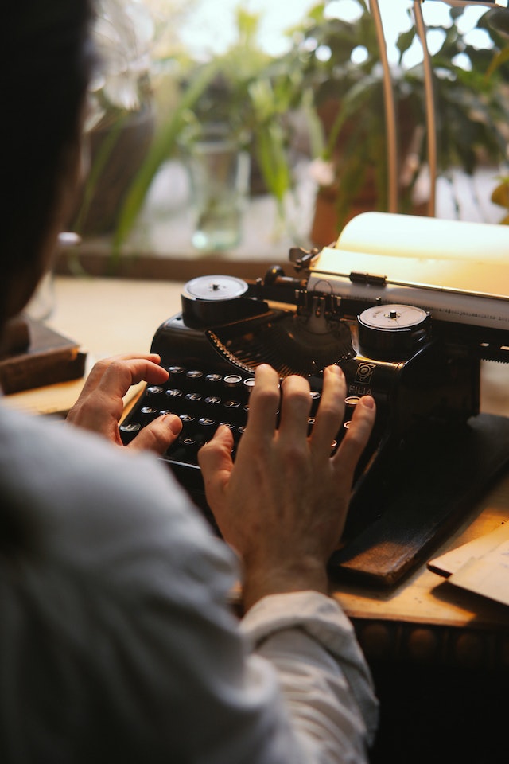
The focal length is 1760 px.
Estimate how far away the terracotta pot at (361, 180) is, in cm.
214.8
